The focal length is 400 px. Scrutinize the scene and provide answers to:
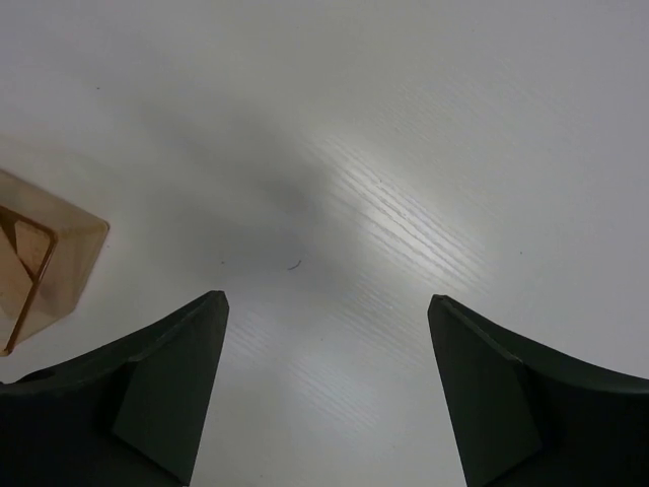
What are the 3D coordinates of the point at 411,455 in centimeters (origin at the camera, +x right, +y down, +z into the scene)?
(6.1, 15.9, 30.5)

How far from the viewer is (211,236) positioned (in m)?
0.28

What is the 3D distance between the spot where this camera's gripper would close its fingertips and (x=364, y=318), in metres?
0.14

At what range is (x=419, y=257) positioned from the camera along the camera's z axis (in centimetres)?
28.2

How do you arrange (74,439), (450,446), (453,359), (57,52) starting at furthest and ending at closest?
(450,446), (57,52), (453,359), (74,439)

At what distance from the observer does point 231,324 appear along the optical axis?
0.934 ft

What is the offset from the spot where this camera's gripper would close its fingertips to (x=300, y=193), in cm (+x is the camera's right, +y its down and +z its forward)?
(-1.9, -5.9, 12.4)

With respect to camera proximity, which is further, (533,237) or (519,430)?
(533,237)

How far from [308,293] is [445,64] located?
0.18m

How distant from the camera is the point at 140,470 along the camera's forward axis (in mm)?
85

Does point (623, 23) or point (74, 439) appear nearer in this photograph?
point (74, 439)

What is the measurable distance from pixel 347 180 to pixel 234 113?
0.09 metres

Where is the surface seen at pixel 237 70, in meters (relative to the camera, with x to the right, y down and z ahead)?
(-0.061, -0.116, 0.259)

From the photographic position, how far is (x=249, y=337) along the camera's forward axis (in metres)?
0.29

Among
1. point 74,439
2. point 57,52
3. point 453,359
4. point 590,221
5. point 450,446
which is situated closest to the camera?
point 74,439

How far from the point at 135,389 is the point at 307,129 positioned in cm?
21.5

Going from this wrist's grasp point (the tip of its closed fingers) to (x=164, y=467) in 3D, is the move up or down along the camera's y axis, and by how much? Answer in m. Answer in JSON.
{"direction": "down", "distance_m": 0.032}

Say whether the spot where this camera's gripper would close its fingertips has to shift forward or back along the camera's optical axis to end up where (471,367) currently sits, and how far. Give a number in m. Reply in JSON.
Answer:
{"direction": "back", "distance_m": 0.042}

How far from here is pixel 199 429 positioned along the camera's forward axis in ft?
0.40

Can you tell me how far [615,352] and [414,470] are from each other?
0.581 feet

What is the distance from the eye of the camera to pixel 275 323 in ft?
0.94

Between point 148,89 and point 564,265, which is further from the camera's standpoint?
point 564,265

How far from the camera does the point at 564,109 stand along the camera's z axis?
0.27 meters

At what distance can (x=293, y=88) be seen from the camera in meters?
0.26

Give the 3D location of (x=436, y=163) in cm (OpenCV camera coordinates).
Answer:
(7.1, -5.8, 27.2)

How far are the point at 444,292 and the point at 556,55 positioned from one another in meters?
0.18

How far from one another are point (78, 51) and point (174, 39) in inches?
2.46
